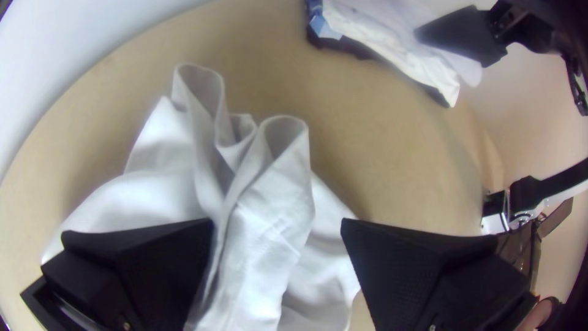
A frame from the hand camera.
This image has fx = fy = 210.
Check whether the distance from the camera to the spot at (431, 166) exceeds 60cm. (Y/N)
N
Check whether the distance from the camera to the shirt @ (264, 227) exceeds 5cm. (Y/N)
Y
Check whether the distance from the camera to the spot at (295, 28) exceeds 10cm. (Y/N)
Y
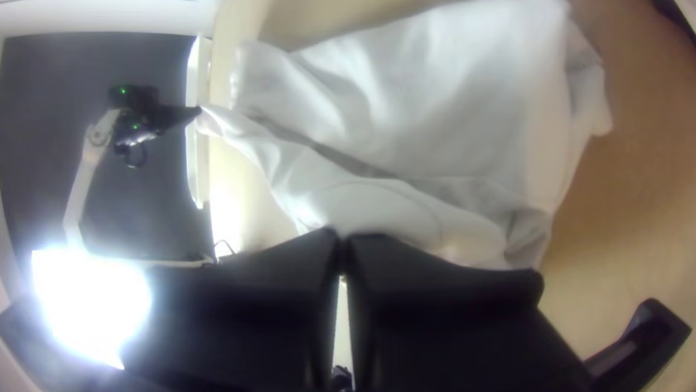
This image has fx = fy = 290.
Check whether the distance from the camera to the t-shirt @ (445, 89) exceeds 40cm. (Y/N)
N
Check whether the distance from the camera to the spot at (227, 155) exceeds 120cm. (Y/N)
N
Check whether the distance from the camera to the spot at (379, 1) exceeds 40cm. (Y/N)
N
